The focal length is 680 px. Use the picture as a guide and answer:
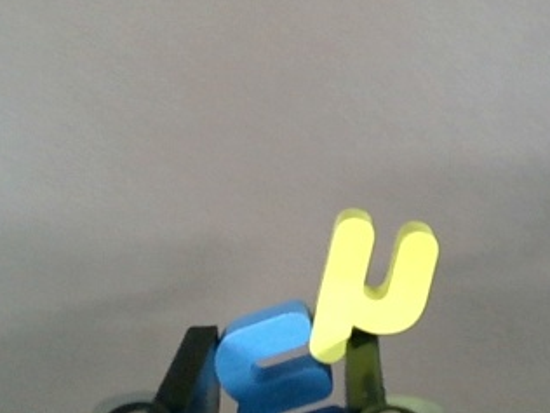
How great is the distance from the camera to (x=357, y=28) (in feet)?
0.90

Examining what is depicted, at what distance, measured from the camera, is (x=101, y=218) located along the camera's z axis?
0.28 metres

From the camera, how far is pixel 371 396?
5.21 inches

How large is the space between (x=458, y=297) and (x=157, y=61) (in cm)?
15.9

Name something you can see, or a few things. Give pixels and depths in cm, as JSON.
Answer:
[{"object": "blue e-like letter", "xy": [282, 391], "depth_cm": 15.3}]

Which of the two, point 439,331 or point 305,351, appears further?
point 439,331

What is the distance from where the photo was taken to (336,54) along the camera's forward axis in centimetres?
27.6

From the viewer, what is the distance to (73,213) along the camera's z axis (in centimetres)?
27.9

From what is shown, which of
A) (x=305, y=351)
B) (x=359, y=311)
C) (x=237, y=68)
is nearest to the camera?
(x=359, y=311)

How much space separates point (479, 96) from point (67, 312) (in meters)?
0.19

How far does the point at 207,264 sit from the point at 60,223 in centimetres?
6.1

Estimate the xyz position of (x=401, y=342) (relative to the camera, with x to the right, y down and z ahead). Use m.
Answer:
(0.053, 0.056, 0.287)

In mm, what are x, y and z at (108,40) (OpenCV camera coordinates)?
(-67, -68, 274)

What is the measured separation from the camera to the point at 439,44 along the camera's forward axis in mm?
277

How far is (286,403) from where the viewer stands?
153 mm

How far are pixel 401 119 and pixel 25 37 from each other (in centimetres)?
15.7

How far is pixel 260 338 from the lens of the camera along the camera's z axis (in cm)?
15.1

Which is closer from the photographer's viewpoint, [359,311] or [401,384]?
[359,311]
